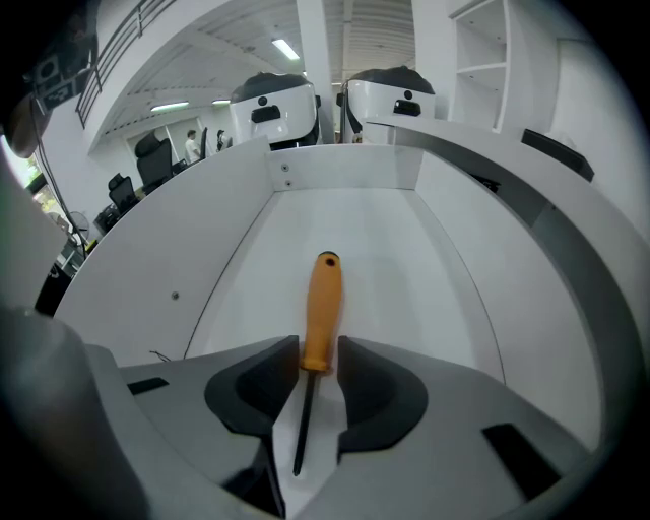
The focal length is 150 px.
Q: Where in the image can you see the orange-handled screwdriver? Write unknown for anything that's not in the picture.
A: (323,304)
Q: How far does the camera sit from the spot at (380,266)? Answer in a sentence.
A: The spot at (380,266) appears at a camera distance of 15.3 cm.
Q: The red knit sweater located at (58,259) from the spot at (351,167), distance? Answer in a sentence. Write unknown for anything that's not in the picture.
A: unknown
Q: Tell me the distance between the spot at (205,333) and the open white drawer located at (406,244). Answer in a sentence. Write unknown for anything that's not in the picture.
A: A string stretched from the spot at (205,333) to the open white drawer located at (406,244) would measure 23.5 cm.
Q: Has the spot at (394,232) got more than 9.9 cm of space between it and the camera? Write 1 for yes and 0 for no.
A: 1
